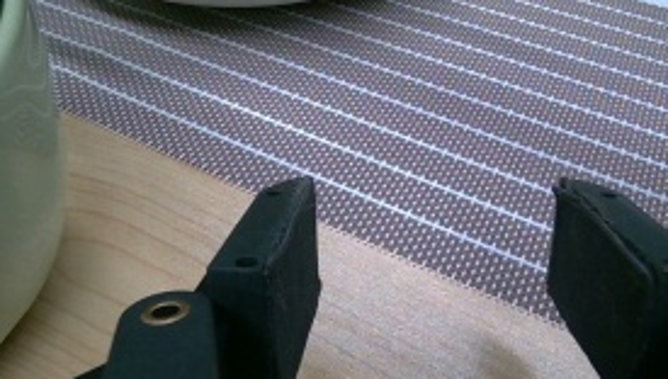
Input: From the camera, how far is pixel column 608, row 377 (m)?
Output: Estimated at 0.077 m.
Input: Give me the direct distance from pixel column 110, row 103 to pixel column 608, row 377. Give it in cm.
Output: Straight line: 15.6 cm.
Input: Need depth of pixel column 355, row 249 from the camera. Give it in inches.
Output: That's 5.3 in.
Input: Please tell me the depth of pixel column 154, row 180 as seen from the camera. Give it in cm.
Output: It's about 15.0 cm away.
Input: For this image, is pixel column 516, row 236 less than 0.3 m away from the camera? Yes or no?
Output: yes
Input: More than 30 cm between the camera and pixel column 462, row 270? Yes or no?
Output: no
